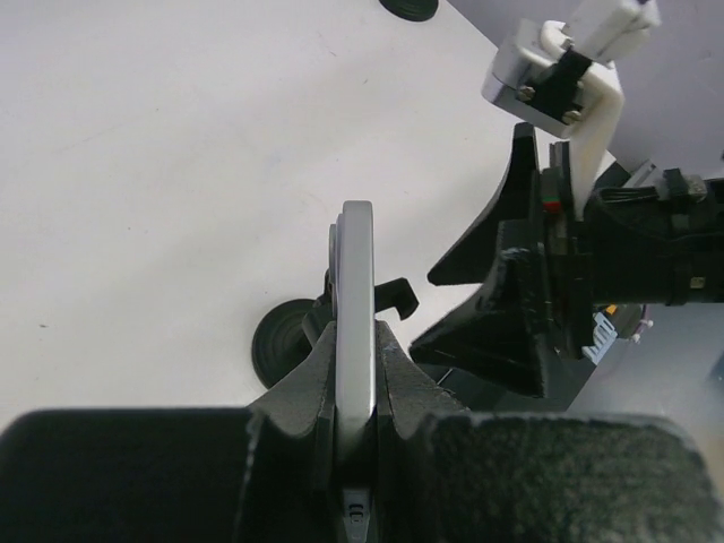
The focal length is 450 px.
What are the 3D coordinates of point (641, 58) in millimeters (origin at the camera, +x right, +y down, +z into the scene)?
(427, -338, 674)

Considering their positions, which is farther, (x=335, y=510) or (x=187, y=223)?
(x=187, y=223)

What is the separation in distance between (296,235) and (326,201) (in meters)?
0.06

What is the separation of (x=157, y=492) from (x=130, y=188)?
0.54 meters

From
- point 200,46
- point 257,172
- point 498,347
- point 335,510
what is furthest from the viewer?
point 200,46

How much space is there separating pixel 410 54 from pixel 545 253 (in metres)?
0.63

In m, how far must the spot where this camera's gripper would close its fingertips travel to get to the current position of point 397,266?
0.40

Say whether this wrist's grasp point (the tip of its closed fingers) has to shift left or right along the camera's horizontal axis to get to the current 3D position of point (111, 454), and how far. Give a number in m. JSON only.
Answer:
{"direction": "left", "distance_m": 0.017}

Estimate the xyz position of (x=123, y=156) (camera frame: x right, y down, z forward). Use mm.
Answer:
(-277, -141, 508)

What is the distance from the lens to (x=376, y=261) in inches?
21.40

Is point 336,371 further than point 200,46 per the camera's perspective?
No

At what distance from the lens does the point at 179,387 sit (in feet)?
1.41

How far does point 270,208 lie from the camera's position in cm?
53.4

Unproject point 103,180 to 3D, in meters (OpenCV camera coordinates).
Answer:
(-0.291, -0.110, 0.491)

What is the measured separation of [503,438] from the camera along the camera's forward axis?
0.107 feet

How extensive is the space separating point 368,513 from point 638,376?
612 mm

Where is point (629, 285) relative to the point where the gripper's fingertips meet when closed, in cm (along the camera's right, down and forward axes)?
(12.1, -1.4, 4.8)

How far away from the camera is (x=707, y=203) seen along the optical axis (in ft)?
0.62

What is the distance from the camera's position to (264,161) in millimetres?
556

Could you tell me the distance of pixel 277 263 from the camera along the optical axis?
508 mm

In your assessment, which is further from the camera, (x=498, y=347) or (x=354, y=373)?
(x=498, y=347)

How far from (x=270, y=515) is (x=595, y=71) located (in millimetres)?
185

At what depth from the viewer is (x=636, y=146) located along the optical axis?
2.485ft

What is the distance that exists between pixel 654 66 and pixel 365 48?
1.450 ft

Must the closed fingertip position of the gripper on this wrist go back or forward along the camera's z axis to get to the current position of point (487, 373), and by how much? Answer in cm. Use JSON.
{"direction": "forward", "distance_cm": 9.5}

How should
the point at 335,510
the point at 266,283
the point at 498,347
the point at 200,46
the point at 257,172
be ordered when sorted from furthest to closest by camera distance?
1. the point at 200,46
2. the point at 257,172
3. the point at 266,283
4. the point at 498,347
5. the point at 335,510

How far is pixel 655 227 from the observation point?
7.57 inches
